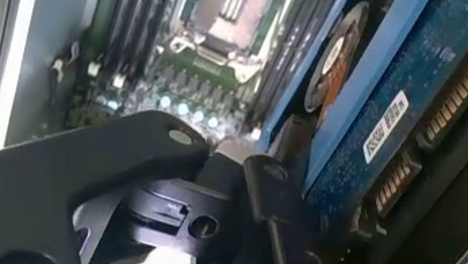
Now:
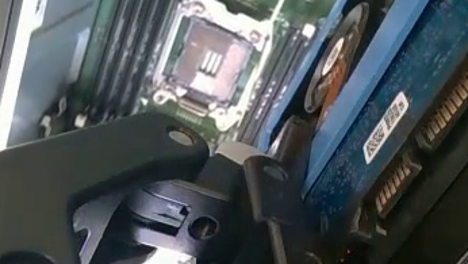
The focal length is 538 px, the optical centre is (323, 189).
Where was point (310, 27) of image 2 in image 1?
out of view
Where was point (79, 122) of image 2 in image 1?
[92, 71]
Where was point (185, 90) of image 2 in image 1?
[204, 36]
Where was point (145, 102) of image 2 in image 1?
[161, 50]
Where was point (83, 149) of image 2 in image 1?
on the gripper
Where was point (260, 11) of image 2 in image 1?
out of view
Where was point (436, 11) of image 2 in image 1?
on the gripper
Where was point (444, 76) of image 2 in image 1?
on the gripper
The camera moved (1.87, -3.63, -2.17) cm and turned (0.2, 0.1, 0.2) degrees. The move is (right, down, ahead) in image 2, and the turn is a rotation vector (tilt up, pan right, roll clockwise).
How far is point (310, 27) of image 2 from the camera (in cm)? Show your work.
In image 1: out of view, so can't triangulate
Estimated depth ≈ 41.4 cm
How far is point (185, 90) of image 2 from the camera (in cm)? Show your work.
In image 1: (204, 36)
Lens distortion: small
Corrected for the turn = (204, 36) rotated by (-0.2, -0.1, -0.2) degrees = (203, 38)
Parallax in y = 38 − 90 = -52 px
Pixels from centre = 38 − 189 = -151 px
Depth = (focal length × move down − pixels from centre × move ahead) / parallax = (538 × (-3.63) − (-151) × (-2.17)) / (-52) = (-1952.94 − 327.67) / (-52) = -2280.61 / (-52) = 43.9 cm
